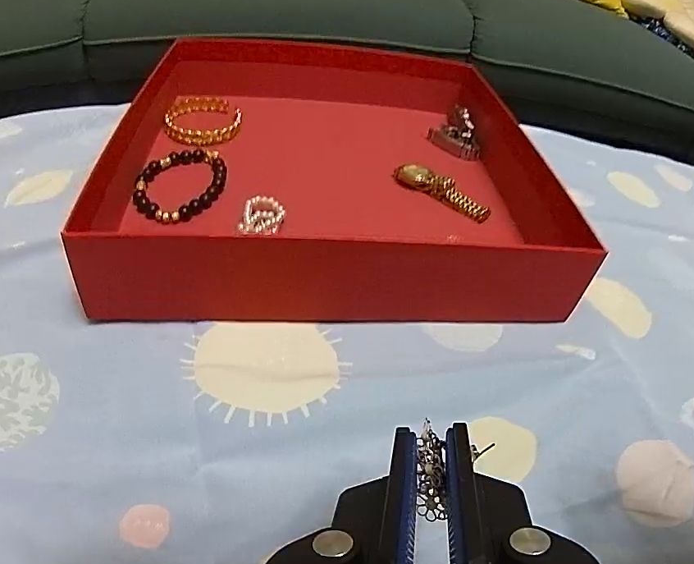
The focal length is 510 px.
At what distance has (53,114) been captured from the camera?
34.2 centimetres

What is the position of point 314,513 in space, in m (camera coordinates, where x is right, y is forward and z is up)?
(-0.013, 0.165, -0.080)

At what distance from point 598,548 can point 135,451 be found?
7.13 inches

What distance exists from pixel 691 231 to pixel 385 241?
304 millimetres

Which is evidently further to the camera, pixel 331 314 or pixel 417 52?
pixel 417 52

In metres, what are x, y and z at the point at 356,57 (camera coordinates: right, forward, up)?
(0.002, 0.372, 0.175)

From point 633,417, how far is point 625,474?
3.4 cm

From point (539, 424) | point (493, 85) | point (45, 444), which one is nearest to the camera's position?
point (45, 444)

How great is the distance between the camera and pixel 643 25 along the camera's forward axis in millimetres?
1075

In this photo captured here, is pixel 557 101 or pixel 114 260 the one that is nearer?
pixel 114 260

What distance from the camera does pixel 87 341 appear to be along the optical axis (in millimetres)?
205

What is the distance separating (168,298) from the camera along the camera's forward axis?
0.680 feet

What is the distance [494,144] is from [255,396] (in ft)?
0.797

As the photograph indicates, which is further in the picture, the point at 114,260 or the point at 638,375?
the point at 638,375

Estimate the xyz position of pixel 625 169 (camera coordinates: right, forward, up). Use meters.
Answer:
(0.246, 0.401, 0.106)

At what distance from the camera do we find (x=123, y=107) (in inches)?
14.08

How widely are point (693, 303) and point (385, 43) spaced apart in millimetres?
709

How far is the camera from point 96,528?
0.148 m

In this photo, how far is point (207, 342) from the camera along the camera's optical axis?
213mm

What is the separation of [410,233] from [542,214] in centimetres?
7.7

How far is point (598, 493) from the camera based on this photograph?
0.177 meters

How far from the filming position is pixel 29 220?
25.3 centimetres

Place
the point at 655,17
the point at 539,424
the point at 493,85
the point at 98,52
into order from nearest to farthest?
the point at 539,424
the point at 98,52
the point at 493,85
the point at 655,17
